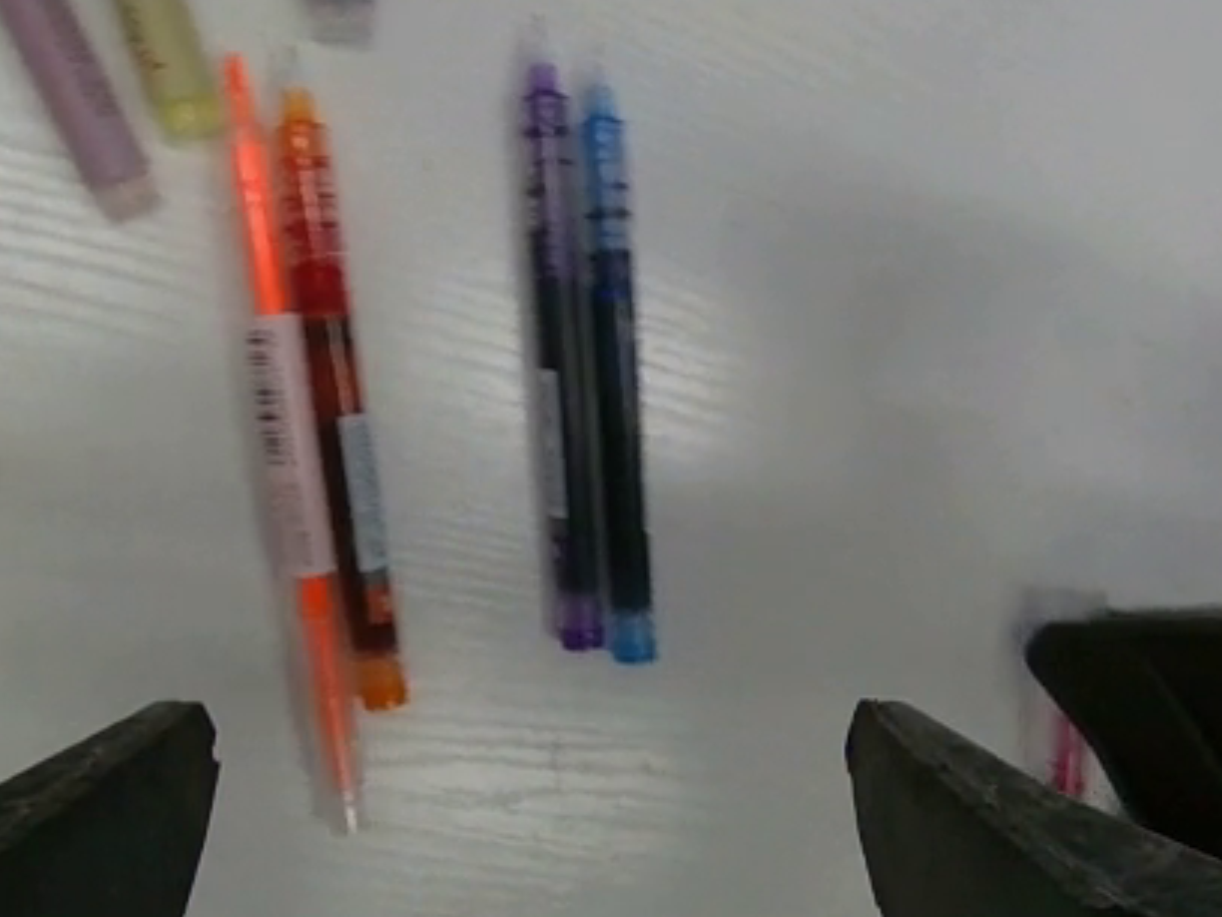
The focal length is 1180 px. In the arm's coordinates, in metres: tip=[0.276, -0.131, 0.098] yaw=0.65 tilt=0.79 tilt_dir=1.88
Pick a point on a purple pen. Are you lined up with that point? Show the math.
Purple pen: pixel (570, 421)
Where the gripper would land if lowered vertically: (404, 614)
Gap right in the image ≈ 0.034 m
Gap up in the image ≈ 0.037 m
Image right, in the arm's axes = (cos(yaw), sin(yaw)) = (cos(0.65), sin(0.65)) = (0.796, 0.605)
Image up, in the arm's axes = (-sin(yaw), cos(yaw)) = (-0.605, 0.796)
Move = gap right × image right + gap up × image up = 0.034 × (0.796, 0.605) + 0.037 × (-0.605, 0.796) = (0.005, 0.050) m
Target = tip + move = (0.276, -0.131) + (0.005, 0.050) = (0.281, -0.081) m
Length of the move = √(0.005² + 0.050²) = 0.050 m
Lined up (within 0.02 m)? 0.050 ≥ 0.02, so no
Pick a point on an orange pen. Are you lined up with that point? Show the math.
Orange pen: pixel (277, 352)
Where the gripper would land if lowered vertically: (404, 614)
Gap right in the image ≈ -0.022 m
Gap up in the image ≈ 0.050 m
Image right, in the arm's axes = (cos(yaw), sin(yaw)) = (cos(0.65), sin(0.65)) = (0.796, 0.605)
Image up, in the arm's axes = (-sin(yaw), cos(yaw)) = (-0.605, 0.796)
Move = gap right × image right + gap up × image up = -0.022 × (0.796, 0.605) + 0.050 × (-0.605, 0.796) = (-0.048, 0.026) m
Target = tip + move = (0.276, -0.131) + (-0.048, 0.026) = (0.228, -0.105) m
Length of the move = √((-0.048)² + 0.026²) = 0.055 m
Lined up (within 0.02 m)? 0.055 ≥ 0.02, so no
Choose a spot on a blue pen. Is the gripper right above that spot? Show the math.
Blue pen: pixel (609, 190)
Where the gripper would land if lowered vertically: (404, 614)
Gap right in the image ≈ 0.043 m
Gap up in the image ≈ 0.081 m
Image right, in the arm's axes = (cos(yaw), sin(yaw)) = (cos(0.65), sin(0.65)) = (0.796, 0.605)
Image up, in the arm's axes = (-sin(yaw), cos(yaw)) = (-0.605, 0.796)
Move = gap right × image right + gap up × image up = 0.043 × (0.796, 0.605) + 0.081 × (-0.605, 0.796) = (-0.015, 0.090) m
Target = tip + move = (0.276, -0.131) + (-0.015, 0.090) = (0.261, -0.041) m
Length of the move = √((-0.015)² + 0.090²) = 0.091 m
Lined up (within 0.02 m)? 0.091 ≥ 0.02, so no
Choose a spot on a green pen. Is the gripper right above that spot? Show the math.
Green pen: pixel (169, 82)
Where the gripper would land if lowered vertically: (404, 614)
Gap right in the image ≈ -0.038 m
Gap up in the image ≈ 0.094 m
Image right, in the arm's axes = (cos(yaw), sin(yaw)) = (cos(0.65), sin(0.65)) = (0.796, 0.605)
Image up, in the arm's axes = (-sin(yaw), cos(yaw)) = (-0.605, 0.796)
Move = gap right × image right + gap up × image up = -0.038 × (0.796, 0.605) + 0.094 × (-0.605, 0.796) = (-0.087, 0.052) m
Target = tip + move = (0.276, -0.131) + (-0.087, 0.052) = (0.189, -0.079) m
Length of the move = √((-0.087)² + 0.052²) = 0.101 m
Lined up (within 0.02 m)? 0.101 ≥ 0.02, so no
